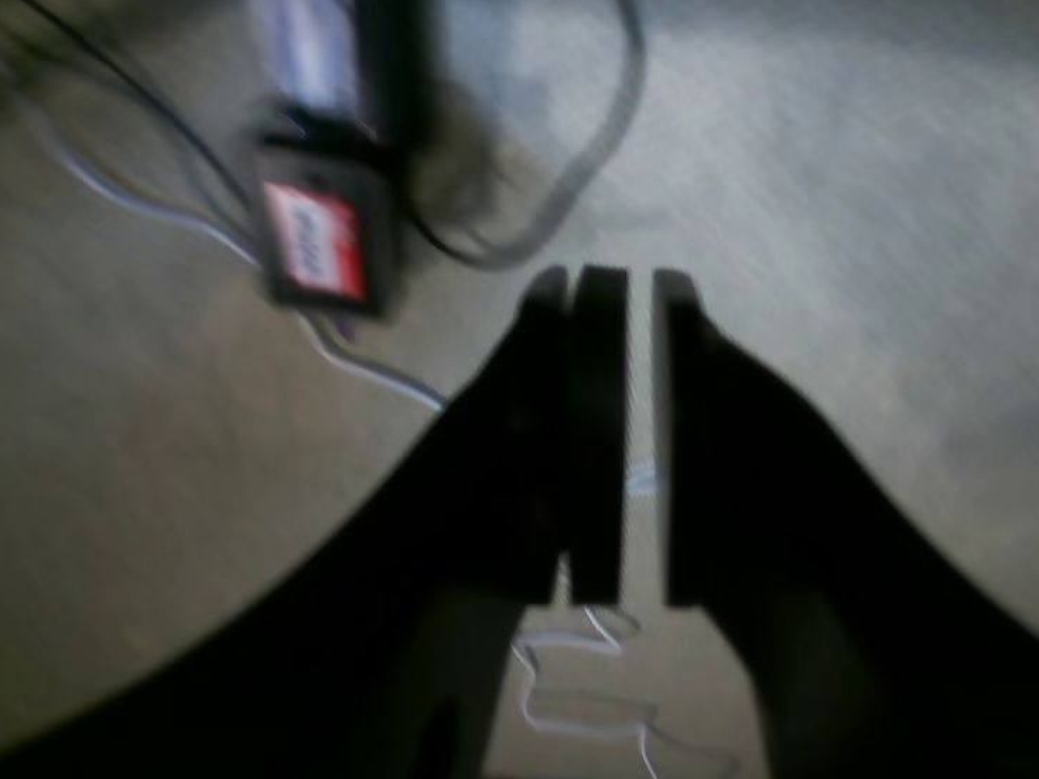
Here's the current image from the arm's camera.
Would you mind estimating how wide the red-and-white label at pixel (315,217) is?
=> 5.8 cm
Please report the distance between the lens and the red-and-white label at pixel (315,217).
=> 55.3 cm
